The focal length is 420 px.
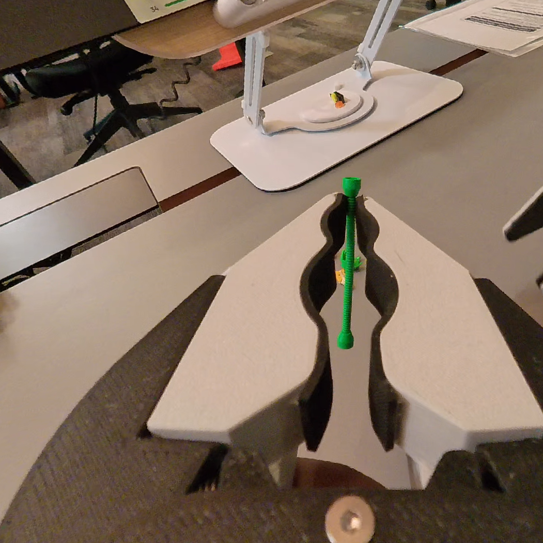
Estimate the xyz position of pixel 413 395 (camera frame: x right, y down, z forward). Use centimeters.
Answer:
(2.4, 2.0, 6.8)

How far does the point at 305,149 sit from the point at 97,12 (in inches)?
7.31

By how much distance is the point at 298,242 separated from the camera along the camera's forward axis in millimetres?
108

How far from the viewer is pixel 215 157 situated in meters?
0.417

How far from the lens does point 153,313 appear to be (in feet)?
0.936

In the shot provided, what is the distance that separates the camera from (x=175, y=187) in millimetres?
396

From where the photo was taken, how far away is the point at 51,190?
0.471m

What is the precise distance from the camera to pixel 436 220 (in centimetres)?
25.5

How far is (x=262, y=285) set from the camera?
0.096m

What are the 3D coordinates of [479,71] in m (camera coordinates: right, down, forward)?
(0.212, -0.206, 0.378)

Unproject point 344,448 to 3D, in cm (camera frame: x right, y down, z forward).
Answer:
(3.3, 7.5, 18.2)

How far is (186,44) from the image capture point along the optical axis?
24.1 centimetres

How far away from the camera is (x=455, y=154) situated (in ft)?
0.975
